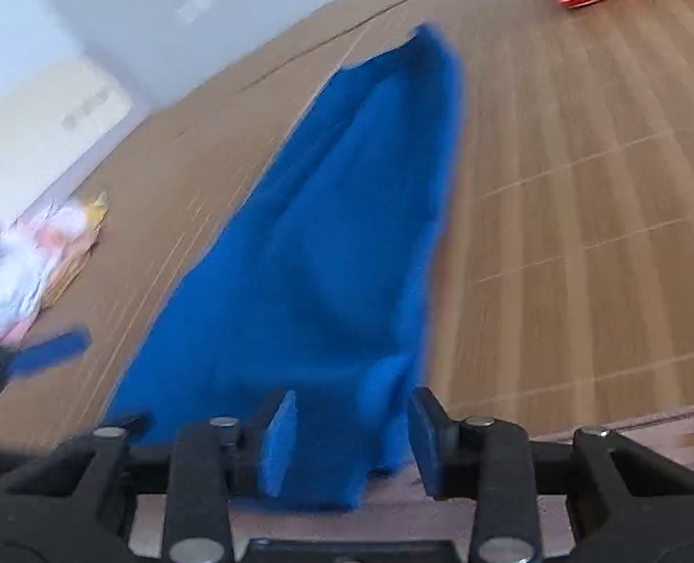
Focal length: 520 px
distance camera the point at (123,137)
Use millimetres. approximately 1970 millimetres
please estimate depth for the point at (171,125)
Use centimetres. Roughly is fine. approximately 130 centimetres
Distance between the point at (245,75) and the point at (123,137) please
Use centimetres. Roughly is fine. approximately 105 centimetres
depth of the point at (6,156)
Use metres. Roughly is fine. approximately 1.63 metres
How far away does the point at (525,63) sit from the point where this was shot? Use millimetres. approximately 339 millimetres
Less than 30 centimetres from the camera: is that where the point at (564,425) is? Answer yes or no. yes
